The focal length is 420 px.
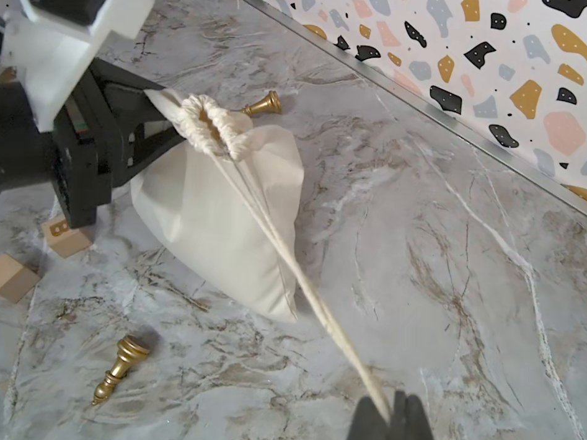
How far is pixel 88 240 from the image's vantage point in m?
0.520

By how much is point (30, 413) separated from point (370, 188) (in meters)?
0.384

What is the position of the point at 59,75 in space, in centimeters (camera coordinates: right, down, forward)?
(-12.0, -7.4, 25.3)

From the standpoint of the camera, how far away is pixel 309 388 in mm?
426

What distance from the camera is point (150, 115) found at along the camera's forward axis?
299 millimetres

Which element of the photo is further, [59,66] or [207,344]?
[207,344]

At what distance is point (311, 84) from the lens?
62.1 cm

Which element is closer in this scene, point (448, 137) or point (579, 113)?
point (579, 113)

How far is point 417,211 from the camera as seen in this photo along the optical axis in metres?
0.501

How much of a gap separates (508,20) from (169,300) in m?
0.479

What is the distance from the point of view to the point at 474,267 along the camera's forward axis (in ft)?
1.502

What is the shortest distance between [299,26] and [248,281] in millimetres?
451

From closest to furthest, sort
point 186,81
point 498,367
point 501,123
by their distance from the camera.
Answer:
point 498,367
point 501,123
point 186,81

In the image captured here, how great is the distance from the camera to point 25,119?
26.9 cm

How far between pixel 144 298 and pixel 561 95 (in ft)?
1.703

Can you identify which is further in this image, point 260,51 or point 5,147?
point 260,51

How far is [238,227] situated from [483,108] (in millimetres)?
377

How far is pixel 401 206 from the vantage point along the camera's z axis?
0.507 metres

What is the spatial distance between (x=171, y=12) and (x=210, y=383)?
0.557m

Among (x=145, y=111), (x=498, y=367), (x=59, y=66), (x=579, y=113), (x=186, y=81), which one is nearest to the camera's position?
(x=59, y=66)

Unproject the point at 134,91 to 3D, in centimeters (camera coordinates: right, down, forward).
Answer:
(-9.9, -8.0, 29.7)

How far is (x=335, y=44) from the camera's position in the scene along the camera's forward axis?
66.2 centimetres

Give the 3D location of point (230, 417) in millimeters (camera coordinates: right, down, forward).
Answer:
(-51, 167, 424)
